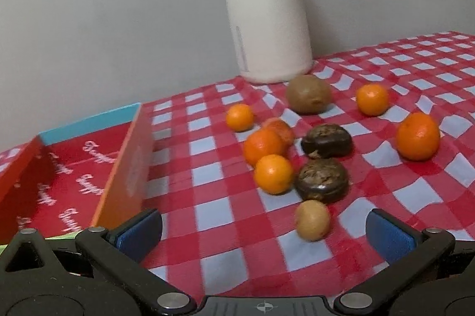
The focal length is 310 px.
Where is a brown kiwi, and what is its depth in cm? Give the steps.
Location: (307, 93)
Edge pixels: (285, 95), (331, 93)
Size in the image = √((331 − 285)² + (95 − 93)²) = 46 px
Actual size ≈ 5.4 cm
Depth = focal length × actual size ÷ size in the image = 310 × 5.4 ÷ 46 = 36.4 cm
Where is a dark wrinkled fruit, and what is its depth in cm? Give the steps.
Location: (326, 140)
Edge pixels: (301, 143), (351, 138)
Size in the image = √((351 − 301)² + (143 − 138)²) = 50 px
Actual size ≈ 4.6 cm
Depth = focal length × actual size ÷ size in the image = 310 × 4.6 ÷ 50 = 28.5 cm
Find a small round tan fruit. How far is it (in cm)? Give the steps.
Location: (312, 215)
Edge pixels: (312, 200), (312, 241)
Size in the image = 241 − 200 = 41 px
Actual size ≈ 2.7 cm
Depth = focal length × actual size ÷ size in the image = 310 × 2.7 ÷ 41 = 20.4 cm
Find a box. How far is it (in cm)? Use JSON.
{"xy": [81, 174], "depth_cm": 33.2}
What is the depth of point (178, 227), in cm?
23.4
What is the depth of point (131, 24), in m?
0.510
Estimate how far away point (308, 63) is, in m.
0.498
